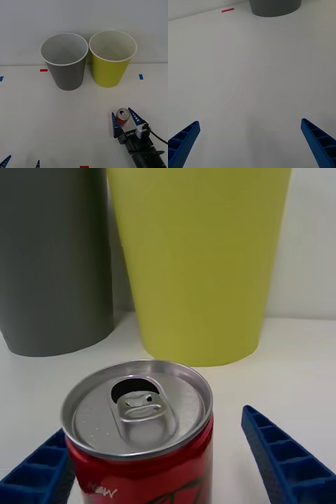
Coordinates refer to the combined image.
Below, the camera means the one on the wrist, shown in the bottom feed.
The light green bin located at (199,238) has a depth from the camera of 24.5 cm.
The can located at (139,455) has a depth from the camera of 7.6 cm.
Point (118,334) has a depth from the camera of 41.5 cm.
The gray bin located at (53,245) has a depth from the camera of 29.9 cm.
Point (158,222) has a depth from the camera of 24.5 cm.
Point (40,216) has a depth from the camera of 28.0 cm.
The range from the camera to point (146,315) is 31.2 cm.
